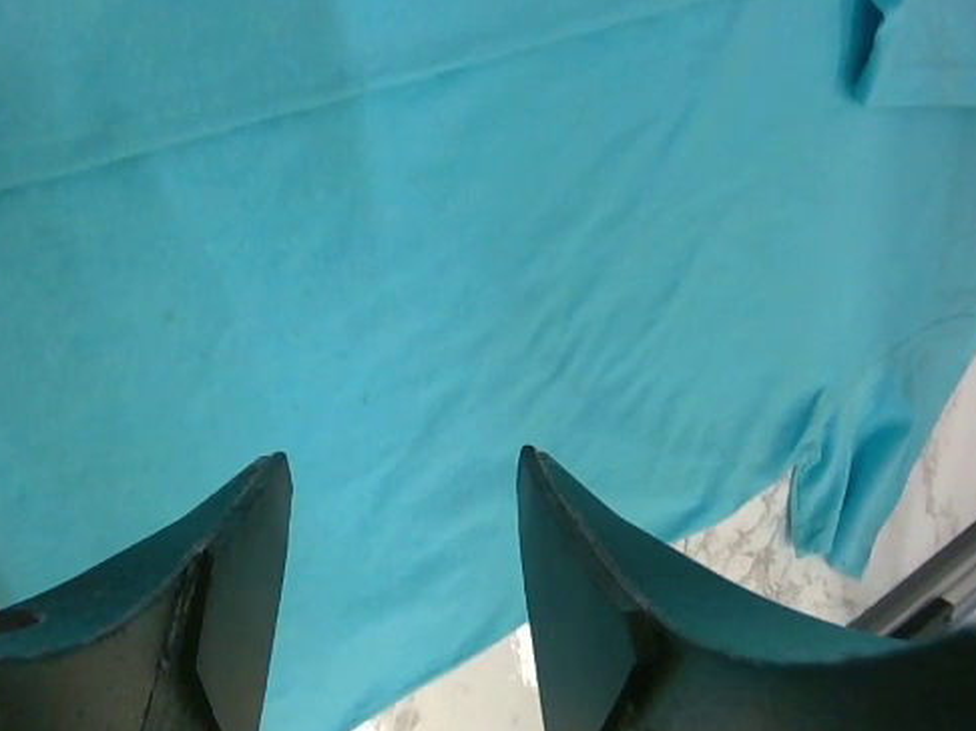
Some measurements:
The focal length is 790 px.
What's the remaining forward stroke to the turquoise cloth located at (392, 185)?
approx. 0.120 metres
